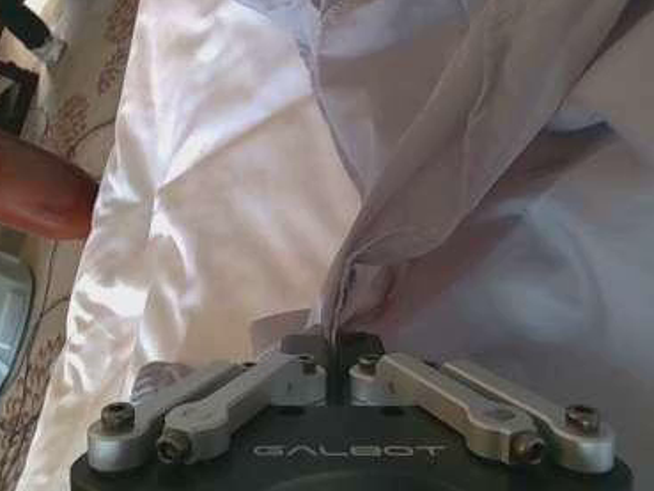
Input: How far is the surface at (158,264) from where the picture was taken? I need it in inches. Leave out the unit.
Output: 19.7
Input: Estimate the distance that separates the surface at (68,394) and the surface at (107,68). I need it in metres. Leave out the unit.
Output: 2.430
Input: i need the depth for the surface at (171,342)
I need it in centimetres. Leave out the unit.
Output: 43.7
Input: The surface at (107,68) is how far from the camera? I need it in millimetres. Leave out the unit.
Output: 2706
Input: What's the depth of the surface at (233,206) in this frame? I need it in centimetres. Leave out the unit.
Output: 45.6
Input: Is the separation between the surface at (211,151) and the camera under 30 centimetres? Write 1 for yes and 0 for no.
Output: 0
